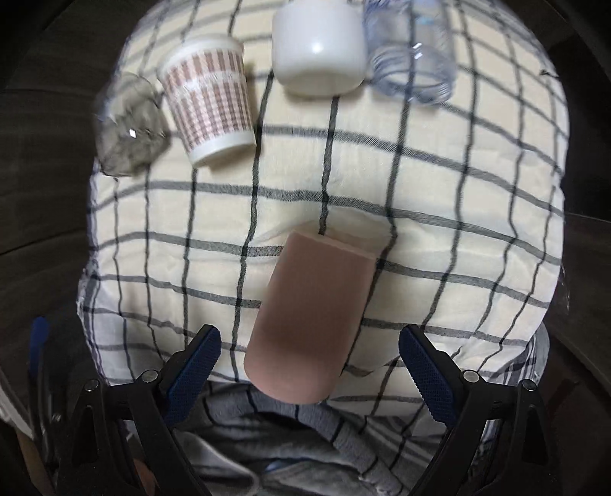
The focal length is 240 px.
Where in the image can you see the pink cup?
(306,317)

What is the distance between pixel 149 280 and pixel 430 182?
0.918ft

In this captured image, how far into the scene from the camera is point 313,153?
16.0cm

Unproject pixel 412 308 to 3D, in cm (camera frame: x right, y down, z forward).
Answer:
(8.3, 3.7, 17.4)

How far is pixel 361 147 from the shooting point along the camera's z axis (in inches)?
6.03

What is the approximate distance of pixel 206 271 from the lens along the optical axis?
19.6 cm

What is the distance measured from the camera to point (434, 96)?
0.128 metres

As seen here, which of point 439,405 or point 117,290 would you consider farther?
point 117,290

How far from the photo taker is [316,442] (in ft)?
0.736

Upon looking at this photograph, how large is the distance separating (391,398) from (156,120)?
34.9 cm

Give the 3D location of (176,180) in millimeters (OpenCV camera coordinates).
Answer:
(-120, -74, 180)

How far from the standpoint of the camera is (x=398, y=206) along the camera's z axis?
0.521ft

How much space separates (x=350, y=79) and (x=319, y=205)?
3.72 inches

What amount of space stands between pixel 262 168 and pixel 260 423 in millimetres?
288

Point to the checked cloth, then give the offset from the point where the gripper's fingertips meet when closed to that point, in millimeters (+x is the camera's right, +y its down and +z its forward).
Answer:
(439,191), offset (96, -89, 21)

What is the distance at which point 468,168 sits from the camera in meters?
0.141

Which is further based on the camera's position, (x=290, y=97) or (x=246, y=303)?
(x=246, y=303)

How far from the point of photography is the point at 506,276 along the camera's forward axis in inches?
5.95

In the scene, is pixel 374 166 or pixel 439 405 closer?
pixel 439 405
